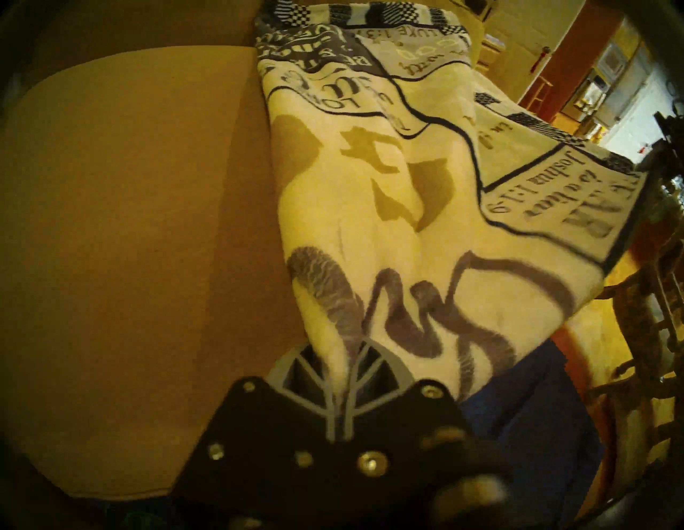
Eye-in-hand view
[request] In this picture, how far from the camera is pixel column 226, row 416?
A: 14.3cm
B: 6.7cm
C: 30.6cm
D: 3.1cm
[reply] B
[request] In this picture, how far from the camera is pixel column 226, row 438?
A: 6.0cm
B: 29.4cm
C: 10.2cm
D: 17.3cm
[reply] A
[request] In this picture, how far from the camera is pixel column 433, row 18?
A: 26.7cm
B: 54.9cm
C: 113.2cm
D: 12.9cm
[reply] B
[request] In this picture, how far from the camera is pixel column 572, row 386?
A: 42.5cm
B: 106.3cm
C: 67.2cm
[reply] B
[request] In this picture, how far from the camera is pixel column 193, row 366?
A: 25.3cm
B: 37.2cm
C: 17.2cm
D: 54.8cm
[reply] C
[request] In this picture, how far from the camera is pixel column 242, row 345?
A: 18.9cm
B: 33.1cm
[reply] A
